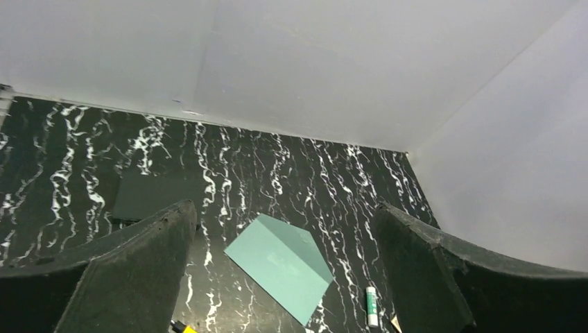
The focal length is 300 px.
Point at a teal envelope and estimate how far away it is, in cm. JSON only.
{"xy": [274, 252], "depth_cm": 65.2}
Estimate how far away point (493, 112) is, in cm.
85.4
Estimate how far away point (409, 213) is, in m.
0.913
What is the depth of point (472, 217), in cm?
88.1
